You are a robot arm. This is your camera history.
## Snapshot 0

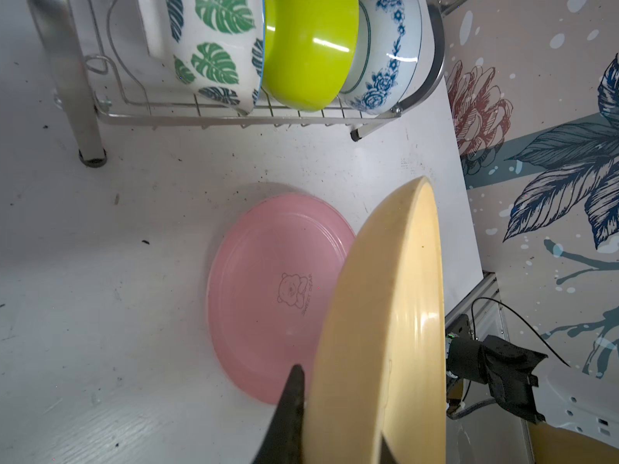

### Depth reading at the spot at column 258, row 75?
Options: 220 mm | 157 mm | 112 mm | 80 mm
157 mm

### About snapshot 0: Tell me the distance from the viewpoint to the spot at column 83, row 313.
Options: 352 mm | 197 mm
197 mm

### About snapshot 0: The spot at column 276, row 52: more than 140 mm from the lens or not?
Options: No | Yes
Yes

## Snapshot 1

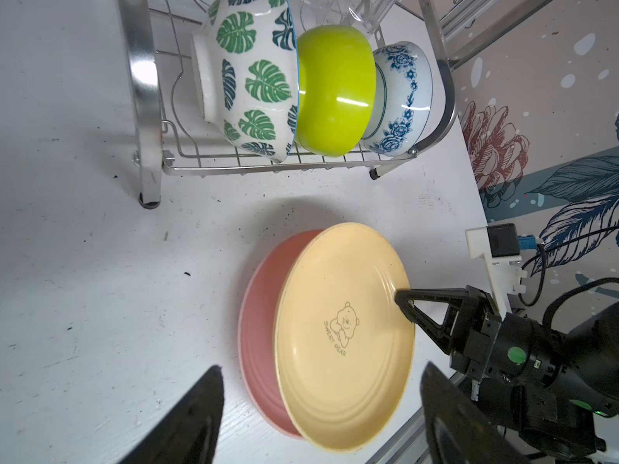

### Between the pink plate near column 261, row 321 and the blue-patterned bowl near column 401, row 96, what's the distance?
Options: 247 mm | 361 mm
247 mm

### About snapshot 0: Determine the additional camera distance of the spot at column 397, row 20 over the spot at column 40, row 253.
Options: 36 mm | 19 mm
36 mm

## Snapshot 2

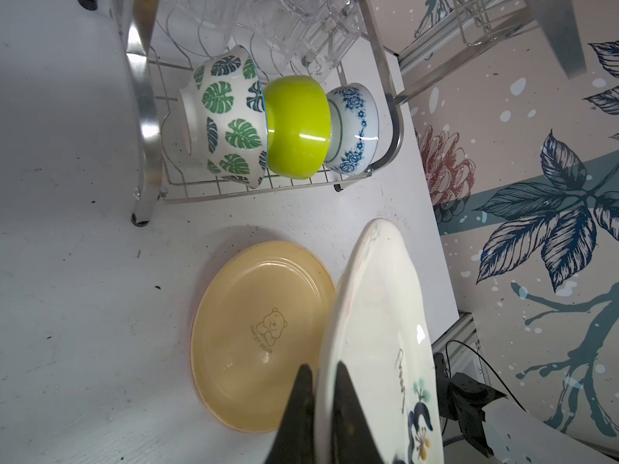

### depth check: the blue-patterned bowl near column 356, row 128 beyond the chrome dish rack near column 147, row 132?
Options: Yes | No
Yes

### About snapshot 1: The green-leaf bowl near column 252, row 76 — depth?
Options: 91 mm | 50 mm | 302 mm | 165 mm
165 mm

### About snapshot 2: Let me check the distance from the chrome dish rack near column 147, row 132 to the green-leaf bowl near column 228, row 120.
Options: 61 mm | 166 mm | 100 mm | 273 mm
61 mm

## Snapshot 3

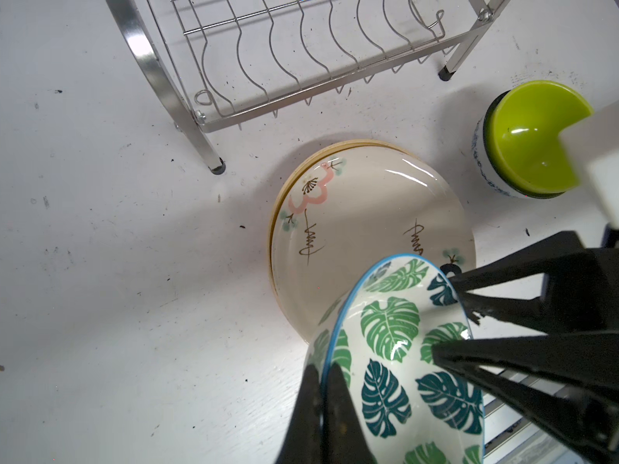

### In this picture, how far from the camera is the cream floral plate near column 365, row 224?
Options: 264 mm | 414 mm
264 mm

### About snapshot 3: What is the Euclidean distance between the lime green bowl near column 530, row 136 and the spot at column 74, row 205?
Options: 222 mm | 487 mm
487 mm

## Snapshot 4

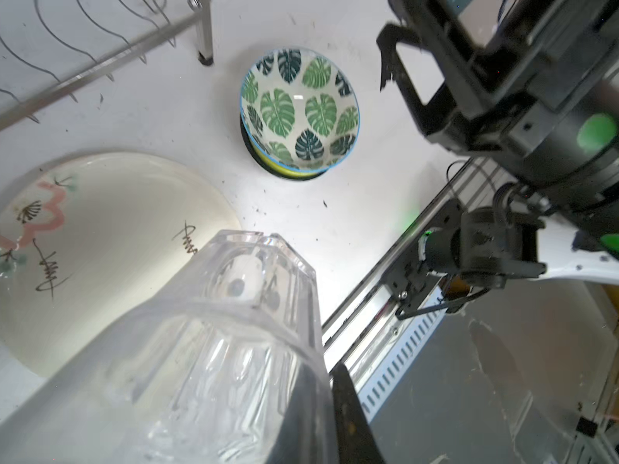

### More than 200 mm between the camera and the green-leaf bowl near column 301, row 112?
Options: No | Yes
Yes

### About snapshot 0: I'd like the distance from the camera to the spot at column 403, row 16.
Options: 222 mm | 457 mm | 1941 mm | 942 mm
222 mm

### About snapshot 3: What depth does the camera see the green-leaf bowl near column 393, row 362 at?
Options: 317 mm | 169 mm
169 mm

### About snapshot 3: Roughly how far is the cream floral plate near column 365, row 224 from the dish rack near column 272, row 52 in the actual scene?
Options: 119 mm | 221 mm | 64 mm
221 mm

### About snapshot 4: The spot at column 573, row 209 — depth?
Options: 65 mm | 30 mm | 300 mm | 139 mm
139 mm

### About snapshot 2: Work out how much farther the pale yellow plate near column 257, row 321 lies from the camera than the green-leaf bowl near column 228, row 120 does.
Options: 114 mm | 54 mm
114 mm

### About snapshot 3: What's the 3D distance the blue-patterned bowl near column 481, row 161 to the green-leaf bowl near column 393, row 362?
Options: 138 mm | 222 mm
222 mm

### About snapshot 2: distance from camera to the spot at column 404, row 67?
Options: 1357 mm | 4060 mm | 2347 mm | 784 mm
784 mm

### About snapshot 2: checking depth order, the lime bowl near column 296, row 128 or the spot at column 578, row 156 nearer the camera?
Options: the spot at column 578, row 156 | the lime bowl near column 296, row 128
the lime bowl near column 296, row 128

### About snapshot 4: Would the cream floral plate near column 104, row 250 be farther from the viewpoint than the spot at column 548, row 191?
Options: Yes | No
Yes

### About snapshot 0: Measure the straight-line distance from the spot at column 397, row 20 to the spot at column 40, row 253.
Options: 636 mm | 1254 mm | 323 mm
323 mm

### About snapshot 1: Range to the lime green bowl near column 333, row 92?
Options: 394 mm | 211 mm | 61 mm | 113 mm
211 mm

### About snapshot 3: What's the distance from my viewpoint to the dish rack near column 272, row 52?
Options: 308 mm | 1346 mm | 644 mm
308 mm

